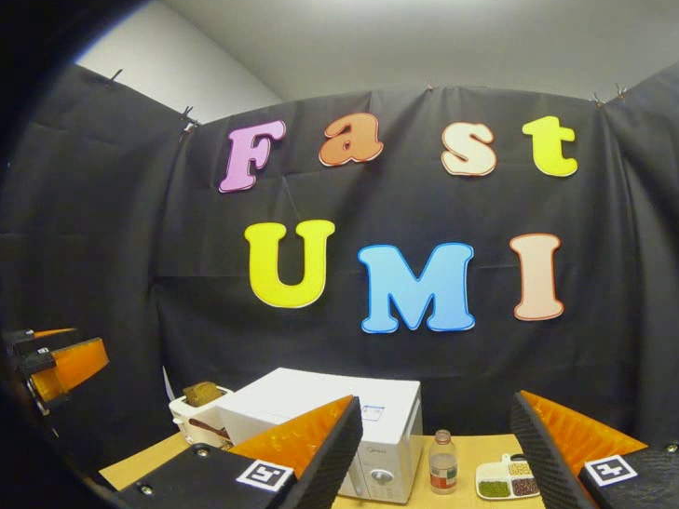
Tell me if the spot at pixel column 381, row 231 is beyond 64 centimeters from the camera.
yep
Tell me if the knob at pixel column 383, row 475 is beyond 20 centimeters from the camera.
yep
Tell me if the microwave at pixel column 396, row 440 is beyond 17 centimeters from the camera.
yep
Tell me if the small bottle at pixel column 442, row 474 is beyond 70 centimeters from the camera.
nope
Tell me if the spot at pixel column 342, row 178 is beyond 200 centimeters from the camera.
nope
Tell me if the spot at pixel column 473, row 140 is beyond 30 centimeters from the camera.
yep
